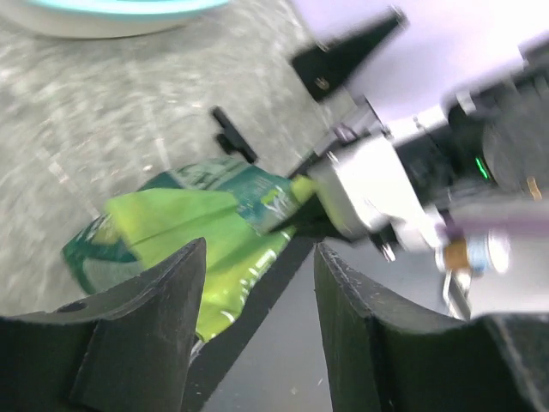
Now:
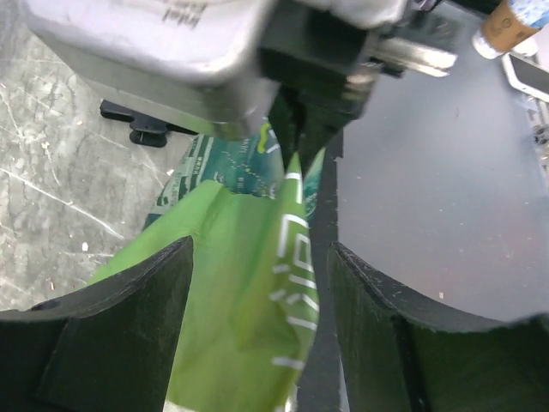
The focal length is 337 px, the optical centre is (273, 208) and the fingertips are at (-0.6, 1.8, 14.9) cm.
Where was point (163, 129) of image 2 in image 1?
[238, 146]
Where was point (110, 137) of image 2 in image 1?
[206, 126]
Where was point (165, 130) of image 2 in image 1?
[238, 147]
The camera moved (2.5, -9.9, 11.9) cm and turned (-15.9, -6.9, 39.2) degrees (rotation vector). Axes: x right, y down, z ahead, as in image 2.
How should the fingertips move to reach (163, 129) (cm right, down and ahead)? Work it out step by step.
Same point in image 1: (238, 146)
Lens distortion: small
Without the rotation = (238, 146) rotated by (15.9, 6.9, -39.2) degrees = (209, 77)
Shift in y = 77 − 129 = -52 px
Pixels from centre = 77 − 208 = -131 px
Depth = (focal length × move down − pixels from centre × move ahead) / shift = (337 × (-9.9) − (-131) × 11.9) / (-52) = (-3336.3 − (-1558.9)) / (-52) = -1777.4 / (-52) = 34.2 cm
Right of the camera = (x − centre x) × depth / focal length = (163 − 273) × 34.2 / 337 = -11.2 cm
Down from the camera = (y − centre y) × depth / focal length = (129 − 208) × 34.2 / 337 = -8.0 cm
Offset = (right, down, depth) − fingertips = (-11.2, -8.0, 34.2) − (-0.6, 1.8, 14.9) = (-10.6, -9.8, 19.3) cm
Between the fingers? no
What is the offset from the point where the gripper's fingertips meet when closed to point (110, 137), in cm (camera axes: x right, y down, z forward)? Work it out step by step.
Same point in image 1: (206, 126)
Lens distortion: small
Without the rotation = (206, 126) rotated by (15.9, 6.9, -39.2) degrees = (170, 83)
Shift in x = 170 − 110 = 60 px
Pixels from centre = 170 − 273 = -103 px
Depth = (focal length × move right − pixels from centre × move ahead) / shift = (337 × 2.5 − (-103) × 11.9) / 60 = (842.5 − (-1225.7)) / 60 = 2068.2 / 60 = 34.5 cm
Right of the camera ≈ -16.9 cm
Down from the camera ≈ -7.3 cm
Offset = (right, down, depth) − fingertips = (-16.9, -7.3, 34.5) − (-0.6, 1.8, 14.9) = (-16.3, -9.1, 19.6) cm
Between the fingers? no
